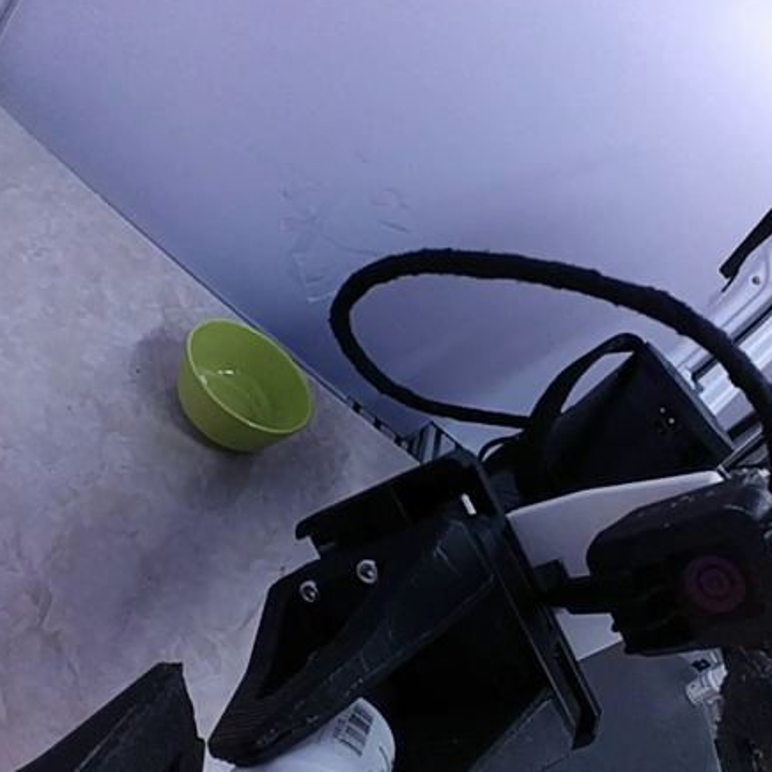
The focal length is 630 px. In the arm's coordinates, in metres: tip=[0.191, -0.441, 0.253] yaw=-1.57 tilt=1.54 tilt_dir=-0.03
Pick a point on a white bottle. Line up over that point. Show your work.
White bottle: at (339, 771)
Where the gripper would land: (356, 757)
Gap right in the image ≈ -0.005 m
Gap up in the image ≈ -0.005 m
Image right, in the arm's axes = (cos(yaw), sin(yaw)) = (cos(-1.57), sin(-1.57)) = (0.001, -1.000)
Image up, in the arm's axes = (-sin(yaw), cos(yaw)) = (1.000, 0.001)
Move = gap right · image right + gap up · image up = -0.005 · (0.001, -1.000) + (-0.005) · (1.000, 0.001) = (-0.005, 0.005) m
Target = tip + move = (0.191, -0.441) + (-0.005, 0.005) = (0.186, -0.436) m
Distance to move = √((-0.005)² + 0.005²) = 0.007 m
Already lined up (within 0.02 m)? 0.007 < 0.02, so yes
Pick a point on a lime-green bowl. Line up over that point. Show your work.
Lime-green bowl: at (245, 393)
Where the gripper would land: (356, 757)
Gap right in the image ≈ -0.027 m
Gap up in the image ≈ 0.372 m
Image right, in the arm's axes = (cos(yaw), sin(yaw)) = (cos(-1.57), sin(-1.57)) = (0.001, -1.000)
Image up, in the arm's axes = (-sin(yaw), cos(yaw)) = (1.000, 0.001)
Move = gap right · image right + gap up · image up = -0.027 · (0.001, -1.000) + 0.372 · (1.000, 0.001) = (0.372, 0.027) m
Target = tip + move = (0.191, -0.441) + (0.372, 0.027) = (0.563, -0.414) m
Distance to move = √(0.372² + 0.027²) = 0.373 m
Already lined up (within 0.02 m)? 0.373 ≥ 0.02, so no
